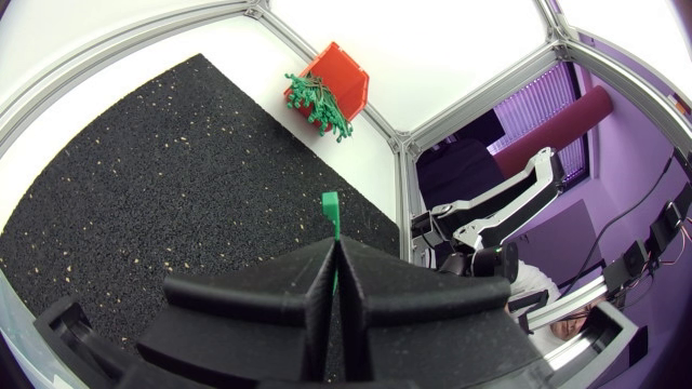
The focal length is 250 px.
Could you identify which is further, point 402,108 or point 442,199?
point 442,199

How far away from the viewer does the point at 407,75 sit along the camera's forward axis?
723 millimetres

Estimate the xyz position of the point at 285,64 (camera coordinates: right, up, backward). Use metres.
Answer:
(-0.134, 0.300, -0.599)

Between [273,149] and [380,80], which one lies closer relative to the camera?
[273,149]

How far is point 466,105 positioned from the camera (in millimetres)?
709

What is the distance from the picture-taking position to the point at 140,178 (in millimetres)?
213

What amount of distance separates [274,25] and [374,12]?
308 mm

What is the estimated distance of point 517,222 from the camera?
1.044 ft

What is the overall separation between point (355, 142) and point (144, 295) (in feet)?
1.936

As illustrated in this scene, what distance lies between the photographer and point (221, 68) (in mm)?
411

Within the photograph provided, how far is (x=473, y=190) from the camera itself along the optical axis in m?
0.959

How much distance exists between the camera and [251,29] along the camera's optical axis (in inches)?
22.26

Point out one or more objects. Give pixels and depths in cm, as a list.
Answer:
- box [345,74]: 62.4 cm

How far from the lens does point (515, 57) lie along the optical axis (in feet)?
1.910

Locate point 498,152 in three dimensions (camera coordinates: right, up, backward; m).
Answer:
(1.705, 0.245, -2.151)

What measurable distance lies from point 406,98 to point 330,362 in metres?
0.768

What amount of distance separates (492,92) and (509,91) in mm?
68

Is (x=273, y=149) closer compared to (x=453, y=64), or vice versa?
(x=273, y=149)
